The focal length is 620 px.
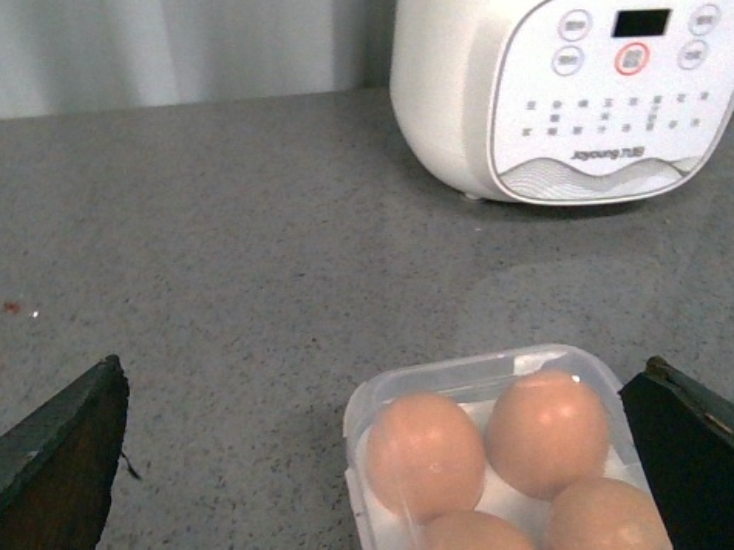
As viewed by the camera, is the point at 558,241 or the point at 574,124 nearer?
the point at 574,124

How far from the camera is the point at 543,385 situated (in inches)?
8.54

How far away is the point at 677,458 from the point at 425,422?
0.115 metres

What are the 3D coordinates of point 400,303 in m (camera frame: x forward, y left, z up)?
(0.352, -0.019, -0.016)

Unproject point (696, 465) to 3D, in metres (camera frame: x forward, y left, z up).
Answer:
(0.088, -0.045, -0.026)

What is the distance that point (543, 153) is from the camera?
1.249ft

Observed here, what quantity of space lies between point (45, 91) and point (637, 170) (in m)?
0.498

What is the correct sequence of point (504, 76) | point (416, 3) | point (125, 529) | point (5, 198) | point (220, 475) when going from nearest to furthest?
point (125, 529)
point (220, 475)
point (504, 76)
point (416, 3)
point (5, 198)

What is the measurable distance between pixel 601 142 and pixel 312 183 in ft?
0.672

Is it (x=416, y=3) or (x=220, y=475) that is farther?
(x=416, y=3)

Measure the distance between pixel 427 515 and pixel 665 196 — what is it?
36.3 cm

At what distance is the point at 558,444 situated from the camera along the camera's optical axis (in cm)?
20.7

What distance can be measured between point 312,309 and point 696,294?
21.9 centimetres

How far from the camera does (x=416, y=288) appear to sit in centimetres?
36.4

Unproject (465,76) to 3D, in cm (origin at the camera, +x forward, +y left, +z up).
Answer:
(36.6, -5.8, 11.8)

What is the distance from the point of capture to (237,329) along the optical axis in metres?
0.331

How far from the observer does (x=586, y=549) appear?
0.178m

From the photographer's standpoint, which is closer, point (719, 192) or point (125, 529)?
point (125, 529)

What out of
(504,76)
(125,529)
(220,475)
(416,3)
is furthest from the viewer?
(416,3)

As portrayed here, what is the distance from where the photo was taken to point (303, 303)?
351 mm

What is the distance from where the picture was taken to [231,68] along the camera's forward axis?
0.559 m

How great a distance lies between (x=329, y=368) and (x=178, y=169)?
0.884 ft

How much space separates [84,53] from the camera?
526 mm
